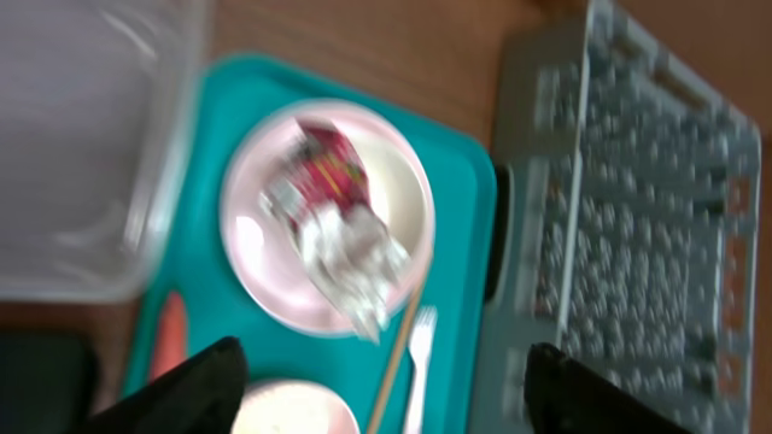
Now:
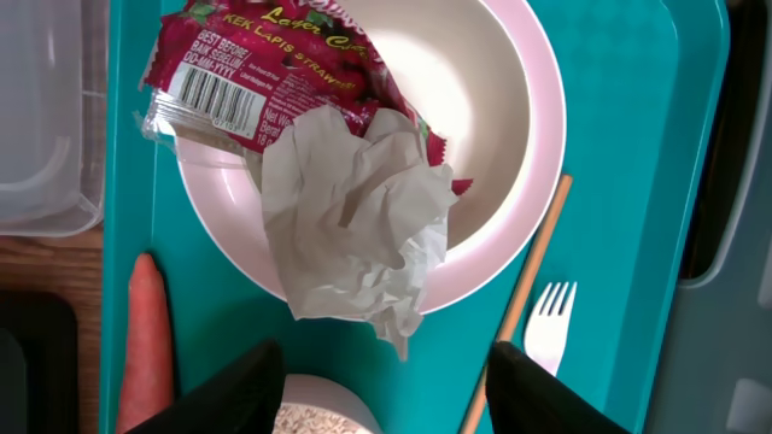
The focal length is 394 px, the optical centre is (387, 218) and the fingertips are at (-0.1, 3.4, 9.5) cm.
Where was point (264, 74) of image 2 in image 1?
[309, 185]
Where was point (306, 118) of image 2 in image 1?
[323, 209]
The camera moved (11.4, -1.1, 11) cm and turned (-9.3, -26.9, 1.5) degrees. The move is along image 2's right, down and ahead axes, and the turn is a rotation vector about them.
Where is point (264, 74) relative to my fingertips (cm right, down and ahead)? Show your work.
Match in image 1: (309, 185)
Lens distortion: small
Without the rotation = (309, 185) rotated by (9.3, 26.9, -1.5) degrees = (497, 116)
Disparity in x = 497 - 264 = 233 px
Pixels from centre = 497 - 387 = 110 px
Depth = (focal length * move right - pixels from centre * move ahead) / disparity = (394 * 11.4 - 110 * 11) / 233 = (4491.6 - 1210) / 233 = 3281.6 / 233 = 14.1 cm
Right of the camera = (x - centre x) * depth / focal length = (264 - 387) * 14.1 / 394 = -4.4 cm
Down from the camera = (y - centre y) * depth / focal length = (74 - 218) * 14.1 / 394 = -5.2 cm
From the fingertips = (right, down, depth) - fingertips = (-4.4, -5.2, 14.1) - (-0.1, 3.4, 9.5) = (-4.3, -8.6, 4.6) cm
Would the fingertips close on that exact spot? no
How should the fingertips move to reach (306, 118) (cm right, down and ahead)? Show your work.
Match in image 1: (323, 209)
Lens distortion: small
Without the rotation = (323, 209) rotated by (9.3, 26.9, -1.5) degrees = (512, 141)
Disparity in x = 512 - 306 = 206 px
Pixels from centre = 512 - 387 = 125 px
Depth = (focal length * move right - pixels from centre * move ahead) / disparity = (394 * 11.4 - 125 * 11) / 206 = (4491.6 - 1375) / 206 = 3116.6 / 206 = 15.1 cm
Right of the camera = (x - centre x) * depth / focal length = (306 - 387) * 15.1 / 394 = -3.1 cm
Down from the camera = (y - centre y) * depth / focal length = (118 - 218) * 15.1 / 394 = -3.8 cm
From the fingertips = (right, down, depth) - fingertips = (-3.1, -3.8, 15.1) - (-0.1, 3.4, 9.5) = (-3.0, -7.2, 5.6) cm
Would the fingertips close on that exact spot? no
